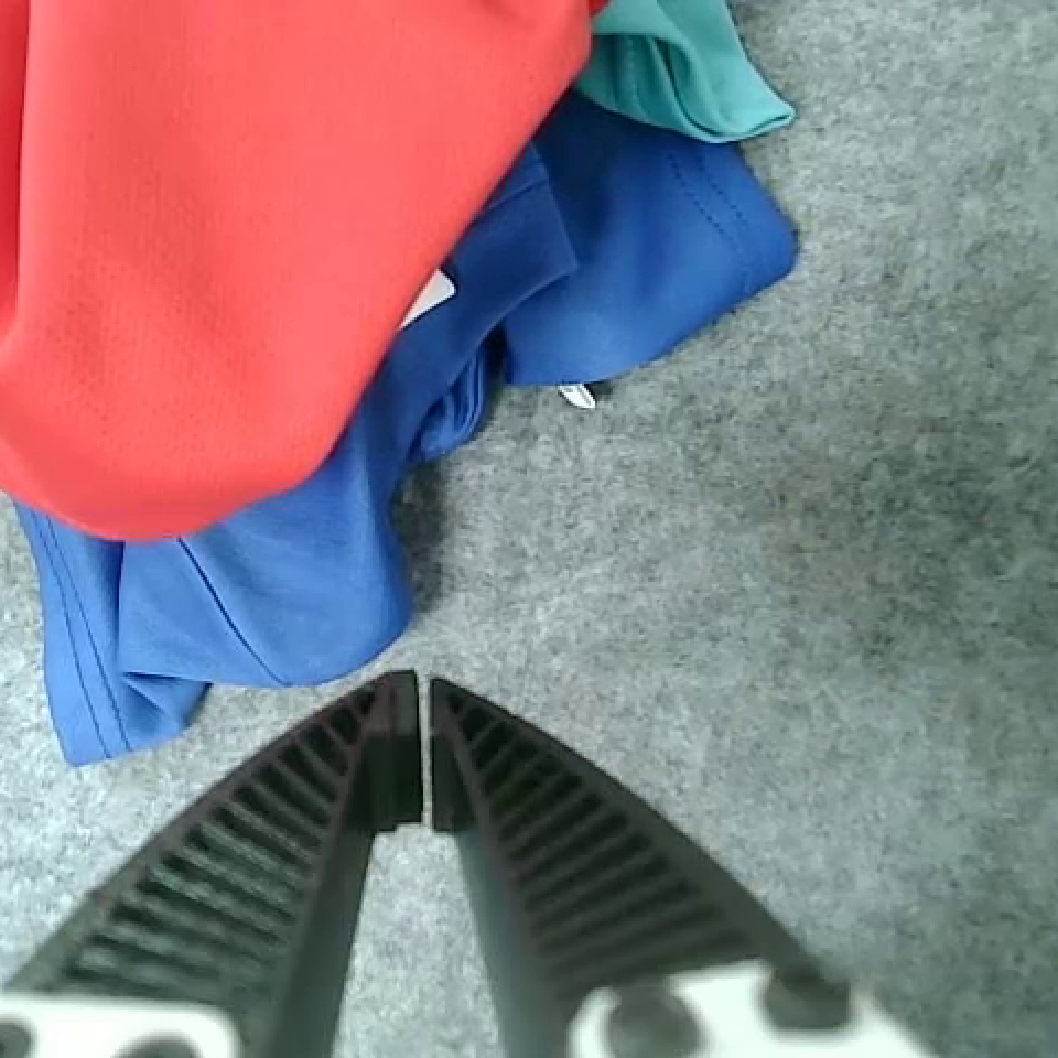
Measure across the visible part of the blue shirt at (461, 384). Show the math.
Real size: about 21.7 cm
Edge pixels: (48, 693), (749, 169)
Size in the image = sqrt((749 - 48)^2 + (693 - 169)^2) = 875 px
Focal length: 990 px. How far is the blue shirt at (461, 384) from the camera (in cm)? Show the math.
Distance = focal length * real size / size in the image = 990 * 21.7 / 875 = 24.6 cm
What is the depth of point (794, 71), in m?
0.242
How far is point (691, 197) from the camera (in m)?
0.229
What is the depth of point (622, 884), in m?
0.091
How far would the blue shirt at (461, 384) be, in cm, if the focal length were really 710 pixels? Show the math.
Distance = focal length * real size / size in the image = 710 * 21.7 / 875 = 17.6 cm
